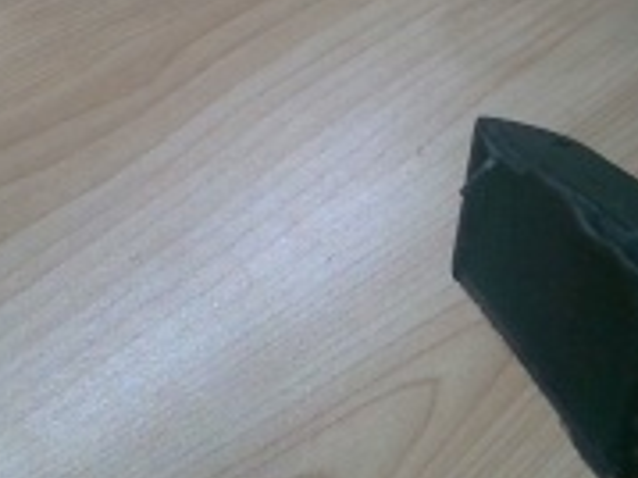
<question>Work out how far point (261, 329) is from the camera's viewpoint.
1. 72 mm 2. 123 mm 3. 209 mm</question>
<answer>3. 209 mm</answer>
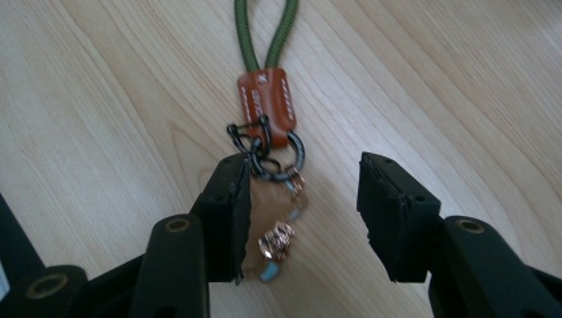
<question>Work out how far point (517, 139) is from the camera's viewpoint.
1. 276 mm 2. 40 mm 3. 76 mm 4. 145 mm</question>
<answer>4. 145 mm</answer>
